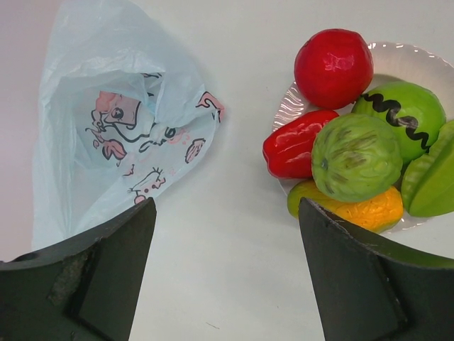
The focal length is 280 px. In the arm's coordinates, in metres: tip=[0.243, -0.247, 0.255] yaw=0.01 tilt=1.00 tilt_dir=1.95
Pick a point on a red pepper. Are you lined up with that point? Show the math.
Red pepper: at (287, 148)
Spot straight below the gripper: (303, 191)
Error right in the image ≈ -0.013 m
Error up in the image ≈ 0.043 m
Image right, in the arm's axes = (cos(yaw), sin(yaw)) = (cos(0.01), sin(0.01)) = (1.000, 0.010)
Image up, in the arm's axes = (-sin(yaw), cos(yaw)) = (-0.010, 1.000)
Move = error right × image right + error up × image up = -0.013 × (1.000, 0.010) + 0.043 × (-0.010, 1.000) = (-0.013, 0.043) m
Goal = tip + move = (0.243, -0.247) + (-0.013, 0.043) = (0.230, -0.204) m
Length of the move = √((-0.013)² + 0.043²) = 0.045 m
Lined up (within 0.02 m)? 0.045 ≥ 0.02, so no
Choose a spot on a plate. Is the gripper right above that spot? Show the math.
Plate: at (404, 62)
Spot straight below the gripper: (303, 191)
Error right in the image ≈ 0.095 m
Error up in the image ≈ 0.132 m
Image right, in the arm's axes = (cos(yaw), sin(yaw)) = (cos(0.01), sin(0.01)) = (1.000, 0.010)
Image up, in the arm's axes = (-sin(yaw), cos(yaw)) = (-0.010, 1.000)
Move = error right × image right + error up × image up = 0.095 × (1.000, 0.010) + 0.132 × (-0.010, 1.000) = (0.094, 0.133) m
Goal = tip + move = (0.243, -0.247) + (0.094, 0.133) = (0.337, -0.114) m
Length of the move = √(0.094² + 0.133²) = 0.163 m
Lined up (within 0.02 m)? 0.163 ≥ 0.02, so no
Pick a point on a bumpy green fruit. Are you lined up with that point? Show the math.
Bumpy green fruit: at (357, 160)
Spot straight below the gripper: (303, 191)
Error right in the image ≈ 0.057 m
Error up in the image ≈ 0.026 m
Image right, in the arm's axes = (cos(yaw), sin(yaw)) = (cos(0.01), sin(0.01)) = (1.000, 0.010)
Image up, in the arm's axes = (-sin(yaw), cos(yaw)) = (-0.010, 1.000)
Move = error right × image right + error up × image up = 0.057 × (1.000, 0.010) + 0.026 × (-0.010, 1.000) = (0.057, 0.027) m
Goal = tip + move = (0.243, -0.247) + (0.057, 0.027) = (0.300, -0.220) m
Length of the move = √(0.057² + 0.027²) = 0.063 m
Lined up (within 0.02 m)? 0.063 ≥ 0.02, so no
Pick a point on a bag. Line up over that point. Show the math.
Bag: at (130, 117)
Spot straight below the gripper: (303, 191)
Error right in the image ≈ -0.332 m
Error up in the image ≈ 0.126 m
Image right, in the arm's axes = (cos(yaw), sin(yaw)) = (cos(0.01), sin(0.01)) = (1.000, 0.010)
Image up, in the arm's axes = (-sin(yaw), cos(yaw)) = (-0.010, 1.000)
Move = error right × image right + error up × image up = -0.332 × (1.000, 0.010) + 0.126 × (-0.010, 1.000) = (-0.333, 0.123) m
Goal = tip + move = (0.243, -0.247) + (-0.333, 0.123) = (-0.090, -0.124) m
Length of the move = √((-0.333)² + 0.123²) = 0.355 m
Lined up already (within 0.02 m)? 0.355 ≥ 0.02, so no
